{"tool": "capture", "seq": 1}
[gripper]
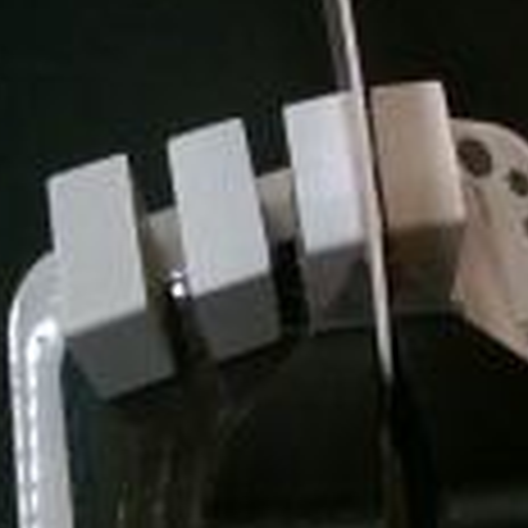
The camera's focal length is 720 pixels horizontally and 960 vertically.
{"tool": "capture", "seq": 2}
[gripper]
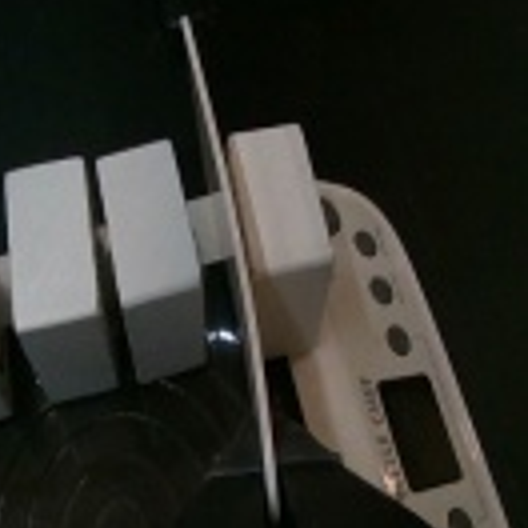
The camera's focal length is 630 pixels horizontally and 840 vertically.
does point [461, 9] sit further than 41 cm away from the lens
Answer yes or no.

No.

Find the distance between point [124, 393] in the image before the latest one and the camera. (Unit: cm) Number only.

22.9

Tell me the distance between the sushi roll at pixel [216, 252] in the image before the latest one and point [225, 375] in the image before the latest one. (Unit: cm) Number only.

3.9

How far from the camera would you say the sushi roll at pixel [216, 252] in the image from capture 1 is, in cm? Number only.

20.3

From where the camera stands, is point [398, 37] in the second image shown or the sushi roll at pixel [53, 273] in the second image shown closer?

sushi roll at pixel [53, 273] in the second image shown

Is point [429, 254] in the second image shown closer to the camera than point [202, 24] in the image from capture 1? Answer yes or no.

Yes.

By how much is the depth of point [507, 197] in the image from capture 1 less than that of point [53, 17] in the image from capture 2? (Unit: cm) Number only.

3.9

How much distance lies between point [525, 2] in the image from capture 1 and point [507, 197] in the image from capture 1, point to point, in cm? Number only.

8.5

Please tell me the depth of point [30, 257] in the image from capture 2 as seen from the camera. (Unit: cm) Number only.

17.5

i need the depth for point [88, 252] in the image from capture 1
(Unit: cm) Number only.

20.4

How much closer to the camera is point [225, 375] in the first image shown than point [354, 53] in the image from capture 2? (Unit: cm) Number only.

6.6

